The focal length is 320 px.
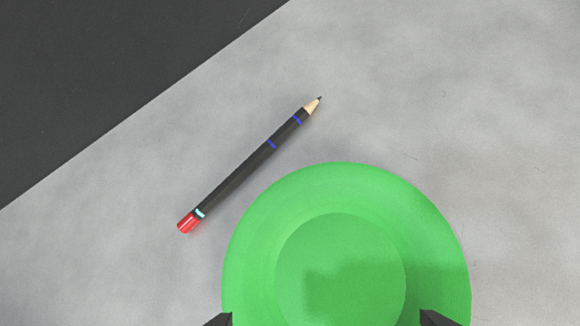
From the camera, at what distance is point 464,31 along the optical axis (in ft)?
0.794

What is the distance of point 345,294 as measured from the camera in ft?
0.647

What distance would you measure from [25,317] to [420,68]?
365 mm

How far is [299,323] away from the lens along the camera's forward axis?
0.652ft

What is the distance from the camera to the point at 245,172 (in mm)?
243

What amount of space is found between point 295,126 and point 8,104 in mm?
344

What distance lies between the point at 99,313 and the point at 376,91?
0.266 m

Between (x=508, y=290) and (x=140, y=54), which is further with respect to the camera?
(x=140, y=54)

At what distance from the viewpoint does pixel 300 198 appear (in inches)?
8.66

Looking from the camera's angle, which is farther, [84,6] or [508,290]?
[84,6]

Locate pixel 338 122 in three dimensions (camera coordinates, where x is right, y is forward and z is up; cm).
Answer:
(3.7, 24.4, 3.1)

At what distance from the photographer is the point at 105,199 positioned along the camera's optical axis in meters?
0.281

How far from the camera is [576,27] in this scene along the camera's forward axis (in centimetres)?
21.9

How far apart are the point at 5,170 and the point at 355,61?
357mm

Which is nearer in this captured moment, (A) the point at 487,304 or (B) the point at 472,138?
(A) the point at 487,304

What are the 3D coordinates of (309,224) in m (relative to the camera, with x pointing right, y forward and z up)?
(0.013, 0.219, -0.042)

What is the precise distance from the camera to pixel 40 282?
0.882ft
